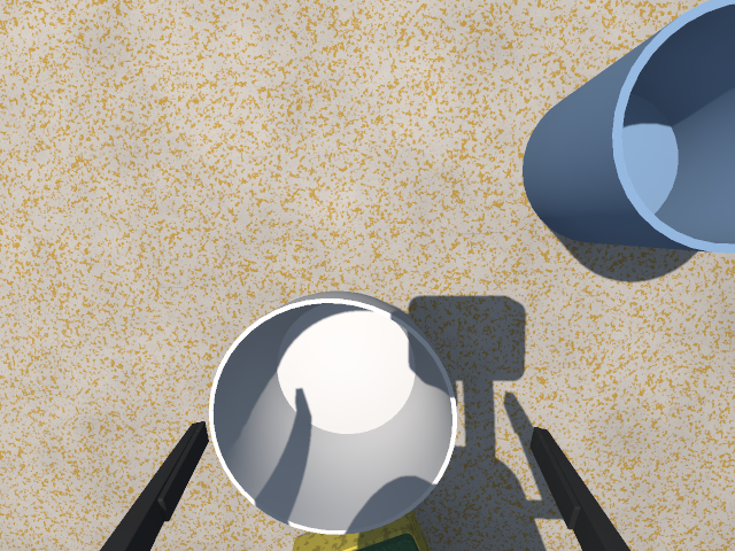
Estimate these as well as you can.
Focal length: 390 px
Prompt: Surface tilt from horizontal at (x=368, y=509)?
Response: 88°

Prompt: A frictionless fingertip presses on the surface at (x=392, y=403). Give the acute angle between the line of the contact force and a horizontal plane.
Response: 90°

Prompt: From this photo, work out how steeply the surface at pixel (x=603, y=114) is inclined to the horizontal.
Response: 90°

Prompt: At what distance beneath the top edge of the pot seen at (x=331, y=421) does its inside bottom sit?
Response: 0.06 meters

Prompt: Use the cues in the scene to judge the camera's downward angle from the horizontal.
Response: 82°

